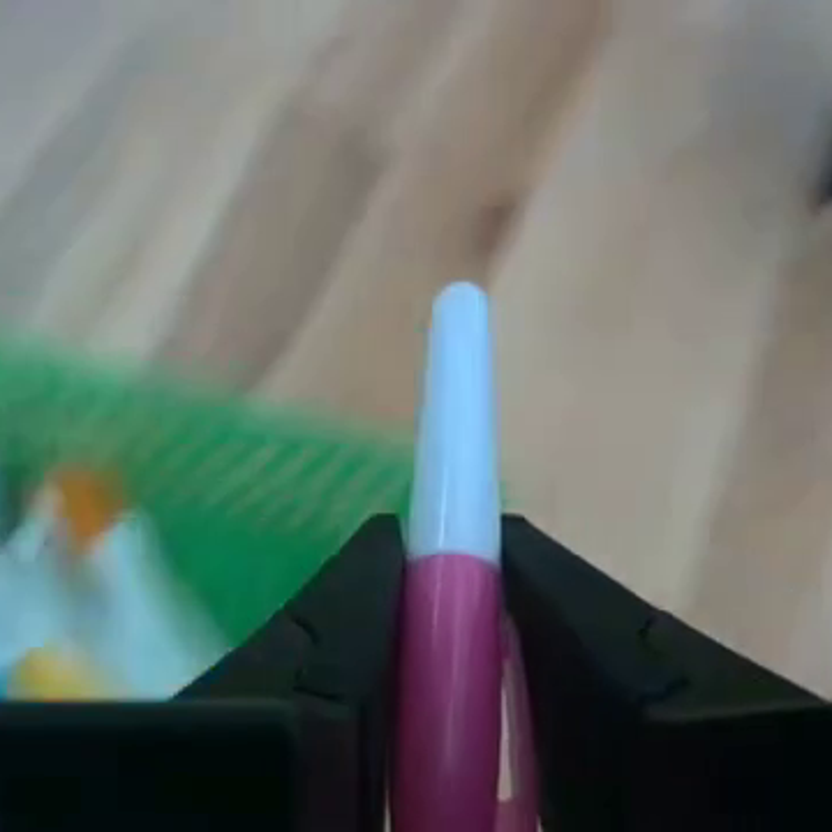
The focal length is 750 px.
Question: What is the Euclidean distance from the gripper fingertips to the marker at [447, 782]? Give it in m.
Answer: 0.039

